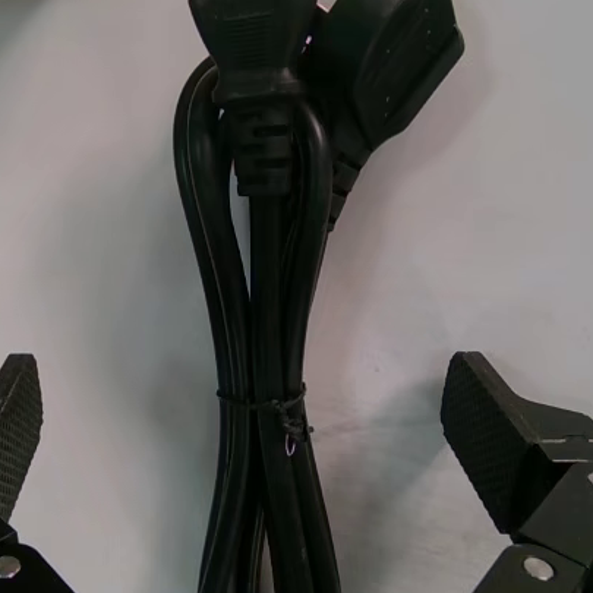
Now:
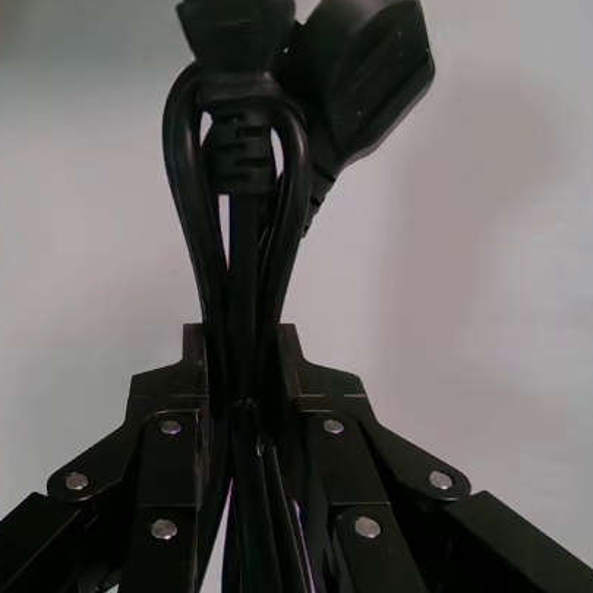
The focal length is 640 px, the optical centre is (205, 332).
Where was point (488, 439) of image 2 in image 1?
hidden
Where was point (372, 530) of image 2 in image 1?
on the gripper
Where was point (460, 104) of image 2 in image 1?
[147, 186]
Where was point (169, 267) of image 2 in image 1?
out of view
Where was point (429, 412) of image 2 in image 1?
[170, 534]
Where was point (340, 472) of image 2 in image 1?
on the gripper
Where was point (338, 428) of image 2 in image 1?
on the gripper
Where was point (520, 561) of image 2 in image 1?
on the gripper
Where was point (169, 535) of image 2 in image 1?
on the gripper
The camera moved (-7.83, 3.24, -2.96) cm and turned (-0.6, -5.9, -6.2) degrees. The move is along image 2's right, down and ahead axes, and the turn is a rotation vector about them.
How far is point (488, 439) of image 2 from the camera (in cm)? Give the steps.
Match in image 1: hidden, so can't triangulate
Depth: about 22.3 cm
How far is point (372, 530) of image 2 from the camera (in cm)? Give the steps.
Match in image 1: it moves with the camera, so can't triangulate
Depth: about 9.1 cm
